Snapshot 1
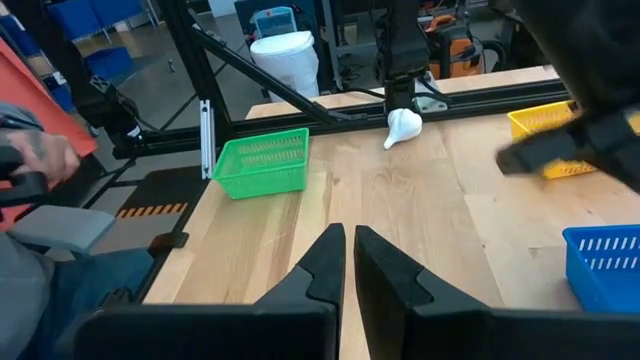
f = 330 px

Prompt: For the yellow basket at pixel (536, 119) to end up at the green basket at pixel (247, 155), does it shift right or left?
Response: left

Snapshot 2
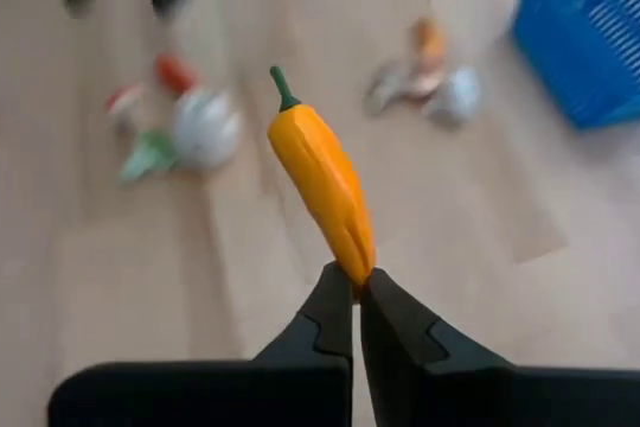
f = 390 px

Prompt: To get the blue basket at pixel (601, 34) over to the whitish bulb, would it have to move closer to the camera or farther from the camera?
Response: closer

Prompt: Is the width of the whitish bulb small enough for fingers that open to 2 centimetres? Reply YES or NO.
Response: NO

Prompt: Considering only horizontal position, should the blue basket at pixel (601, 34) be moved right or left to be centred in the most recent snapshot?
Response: left

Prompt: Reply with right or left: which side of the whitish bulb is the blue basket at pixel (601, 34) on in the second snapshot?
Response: right

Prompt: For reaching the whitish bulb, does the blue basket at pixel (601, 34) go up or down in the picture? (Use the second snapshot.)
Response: down

